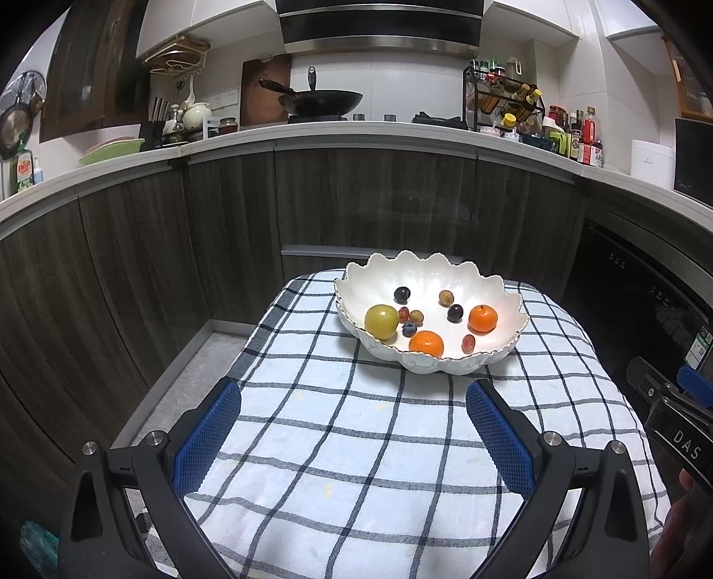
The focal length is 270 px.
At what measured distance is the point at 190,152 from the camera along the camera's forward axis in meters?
0.693

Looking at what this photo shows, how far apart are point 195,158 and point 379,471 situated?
0.996 meters

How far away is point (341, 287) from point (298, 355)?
115mm

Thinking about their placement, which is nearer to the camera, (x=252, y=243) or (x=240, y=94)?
(x=252, y=243)

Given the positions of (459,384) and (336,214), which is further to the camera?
(336,214)

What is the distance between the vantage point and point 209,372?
0.949 metres

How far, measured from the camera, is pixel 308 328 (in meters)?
0.406

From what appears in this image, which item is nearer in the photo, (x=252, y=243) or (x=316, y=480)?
(x=316, y=480)

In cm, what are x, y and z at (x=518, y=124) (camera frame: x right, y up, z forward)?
(66.5, 73.1, 77.8)

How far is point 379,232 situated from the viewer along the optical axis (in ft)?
2.616

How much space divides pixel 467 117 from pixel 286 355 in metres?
1.265

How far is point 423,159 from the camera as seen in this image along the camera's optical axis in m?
0.663

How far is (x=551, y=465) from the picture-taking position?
0.050 metres

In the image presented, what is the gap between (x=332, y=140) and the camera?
2.191ft

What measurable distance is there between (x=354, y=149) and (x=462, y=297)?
20.00 inches

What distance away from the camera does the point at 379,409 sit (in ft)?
0.939

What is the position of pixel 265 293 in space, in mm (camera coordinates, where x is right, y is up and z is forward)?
(-326, 39, 972)

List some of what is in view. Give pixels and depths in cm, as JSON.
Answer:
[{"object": "checked cloth", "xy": [356, 445], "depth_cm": 24.4}]
